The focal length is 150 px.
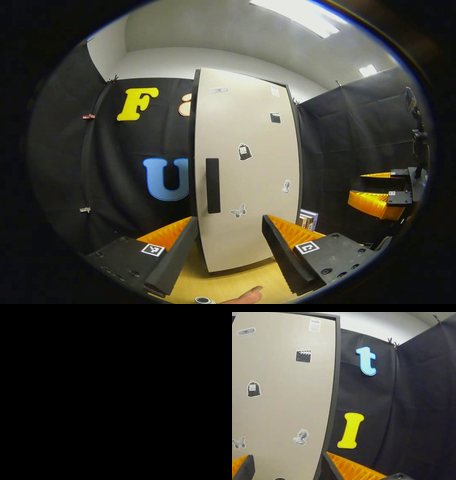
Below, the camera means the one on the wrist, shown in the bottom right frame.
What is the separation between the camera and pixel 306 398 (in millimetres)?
335

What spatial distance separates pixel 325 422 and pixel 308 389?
0.330ft

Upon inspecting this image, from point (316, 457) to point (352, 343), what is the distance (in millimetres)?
891

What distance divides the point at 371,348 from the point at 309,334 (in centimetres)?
75.7

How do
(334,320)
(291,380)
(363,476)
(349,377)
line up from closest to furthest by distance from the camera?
(363,476), (291,380), (334,320), (349,377)

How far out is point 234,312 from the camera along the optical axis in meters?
0.740

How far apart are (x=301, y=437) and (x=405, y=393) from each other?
831 millimetres

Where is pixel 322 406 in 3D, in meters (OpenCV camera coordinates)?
(-0.052, 0.030, 0.346)

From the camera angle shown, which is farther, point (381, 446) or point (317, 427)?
point (381, 446)

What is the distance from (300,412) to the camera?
0.326 metres

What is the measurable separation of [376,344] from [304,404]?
0.923 metres

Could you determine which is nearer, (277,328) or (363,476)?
(363,476)

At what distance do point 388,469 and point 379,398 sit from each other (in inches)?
22.05

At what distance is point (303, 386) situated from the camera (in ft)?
1.104

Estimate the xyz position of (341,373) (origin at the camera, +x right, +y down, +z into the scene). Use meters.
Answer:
(-0.013, -0.163, 0.916)

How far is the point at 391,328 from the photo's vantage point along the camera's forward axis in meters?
1.229

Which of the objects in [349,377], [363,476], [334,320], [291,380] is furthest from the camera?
[349,377]

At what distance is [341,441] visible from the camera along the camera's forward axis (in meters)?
0.893

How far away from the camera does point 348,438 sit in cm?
90.8

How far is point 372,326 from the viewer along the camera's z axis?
3.750ft

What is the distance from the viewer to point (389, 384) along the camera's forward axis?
1.032m

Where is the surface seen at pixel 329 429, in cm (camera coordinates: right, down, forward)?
(-3.2, 9.4, 34.4)

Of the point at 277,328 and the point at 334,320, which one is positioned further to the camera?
the point at 334,320
